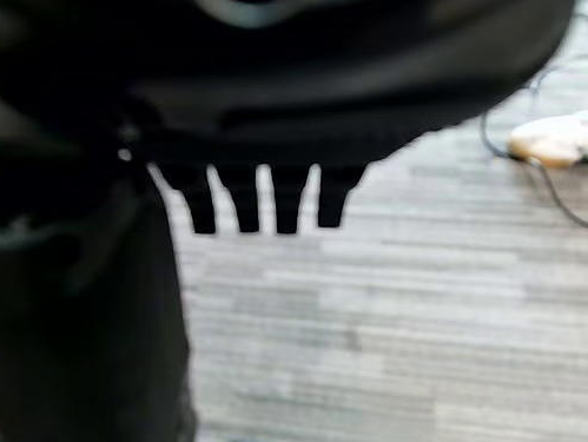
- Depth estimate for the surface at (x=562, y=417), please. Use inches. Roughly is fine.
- 20 inches
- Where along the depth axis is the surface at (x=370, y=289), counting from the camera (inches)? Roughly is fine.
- 25 inches
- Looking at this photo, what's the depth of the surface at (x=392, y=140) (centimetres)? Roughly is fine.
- 7 centimetres
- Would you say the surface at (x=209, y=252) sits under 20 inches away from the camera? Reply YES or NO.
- NO
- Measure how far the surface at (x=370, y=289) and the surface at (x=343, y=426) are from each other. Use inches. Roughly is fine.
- 9 inches
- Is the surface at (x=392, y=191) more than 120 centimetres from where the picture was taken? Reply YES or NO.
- NO
